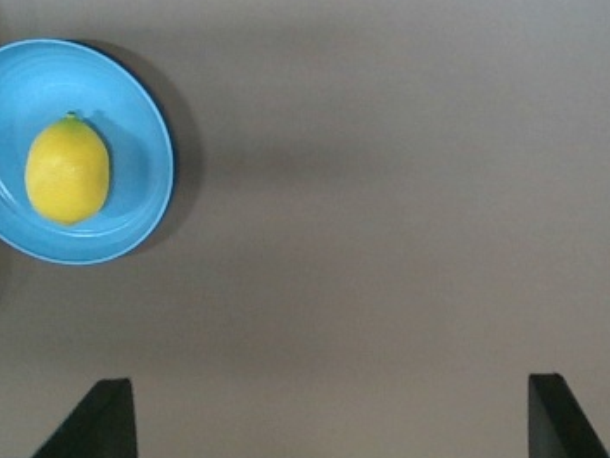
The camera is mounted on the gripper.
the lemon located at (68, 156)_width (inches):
2.6
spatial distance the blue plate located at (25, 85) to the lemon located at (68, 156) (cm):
8.8
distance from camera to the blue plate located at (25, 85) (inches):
22.1
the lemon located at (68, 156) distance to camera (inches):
20.6
